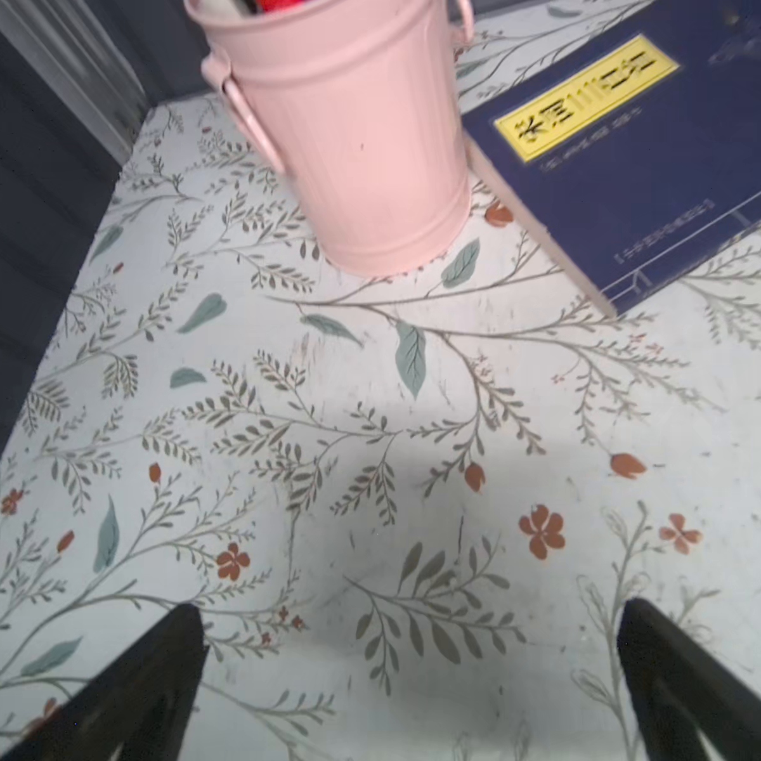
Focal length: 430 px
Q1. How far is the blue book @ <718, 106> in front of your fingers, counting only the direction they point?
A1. about 170 millimeters

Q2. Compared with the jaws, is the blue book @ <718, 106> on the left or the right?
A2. right

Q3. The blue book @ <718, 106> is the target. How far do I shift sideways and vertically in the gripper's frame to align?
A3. 146 millimeters to the right and 105 millimeters up

